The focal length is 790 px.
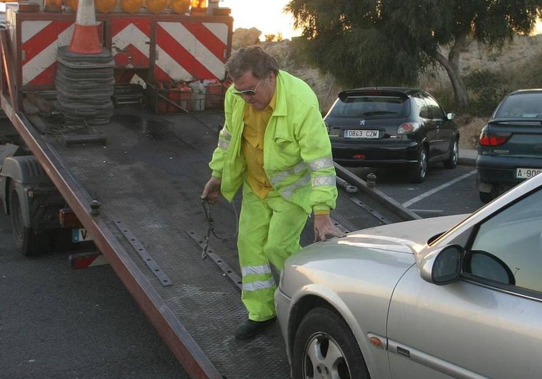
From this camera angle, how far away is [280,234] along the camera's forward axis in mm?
4797

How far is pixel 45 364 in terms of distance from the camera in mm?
5218

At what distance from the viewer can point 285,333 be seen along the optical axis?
4.29 m

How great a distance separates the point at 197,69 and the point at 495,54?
930 inches

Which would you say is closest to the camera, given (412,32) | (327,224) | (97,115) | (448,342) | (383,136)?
(448,342)

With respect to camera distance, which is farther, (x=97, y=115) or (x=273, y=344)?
(x=97, y=115)

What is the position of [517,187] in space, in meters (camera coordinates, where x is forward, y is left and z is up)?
(3.14, -0.98, 0.01)

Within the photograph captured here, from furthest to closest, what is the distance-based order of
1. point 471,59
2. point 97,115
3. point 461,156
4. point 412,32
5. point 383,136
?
point 471,59
point 412,32
point 461,156
point 383,136
point 97,115

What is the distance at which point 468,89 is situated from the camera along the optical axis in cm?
2480

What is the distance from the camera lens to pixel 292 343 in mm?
4246

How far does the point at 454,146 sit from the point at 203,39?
306 inches

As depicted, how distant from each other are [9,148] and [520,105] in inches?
267

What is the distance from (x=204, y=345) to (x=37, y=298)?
8.74 ft

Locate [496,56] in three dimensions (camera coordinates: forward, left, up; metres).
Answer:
(29.99, -8.50, 5.03)

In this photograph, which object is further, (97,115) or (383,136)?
(383,136)

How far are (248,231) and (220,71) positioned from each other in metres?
4.38

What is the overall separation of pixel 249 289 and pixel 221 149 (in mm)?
910

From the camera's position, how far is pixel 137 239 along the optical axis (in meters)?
5.65

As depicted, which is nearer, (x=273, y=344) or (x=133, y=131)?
(x=273, y=344)

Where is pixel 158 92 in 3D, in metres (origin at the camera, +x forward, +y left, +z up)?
(8.47, 1.21, 1.04)

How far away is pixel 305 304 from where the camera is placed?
409 centimetres

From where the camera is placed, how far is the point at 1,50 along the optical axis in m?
8.05

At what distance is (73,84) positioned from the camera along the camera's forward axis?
7.36 metres
